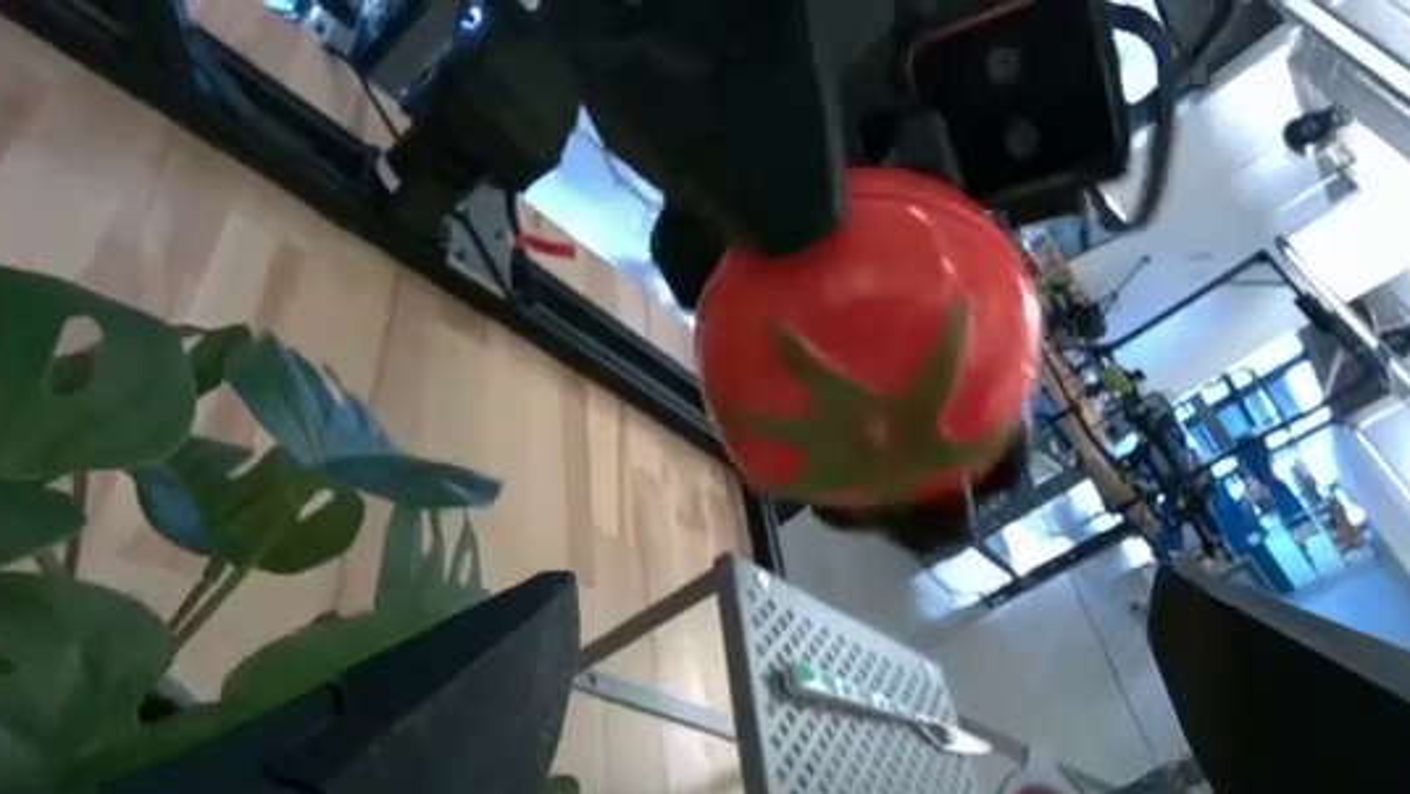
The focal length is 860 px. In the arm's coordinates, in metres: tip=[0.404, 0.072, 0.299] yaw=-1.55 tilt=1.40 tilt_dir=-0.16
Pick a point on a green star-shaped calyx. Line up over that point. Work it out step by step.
Green star-shaped calyx: pixel (872, 435)
Where the gripper would land: below the image
Gap right in the image ≈ -0.011 m
Gap up in the image ≈ 0.022 m
Image right, in the arm's axes = (cos(yaw), sin(yaw)) = (cos(-1.55), sin(-1.55)) = (0.021, -1.000)
Image up, in the arm's axes = (-sin(yaw), cos(yaw)) = (1.000, 0.021)
Move = gap right * image right + gap up * image up = -0.011 * (0.021, -1.000) + 0.022 * (1.000, 0.021) = (0.022, 0.011) m
New position = tip + move = (0.404, 0.072) + (0.022, 0.011) = (0.426, 0.083) m
Distance to move = sqrt(0.022^2 + 0.011^2) = 0.025 m
Lined up before the move (within 0.02 m)? 0.025 >= 0.02, so no
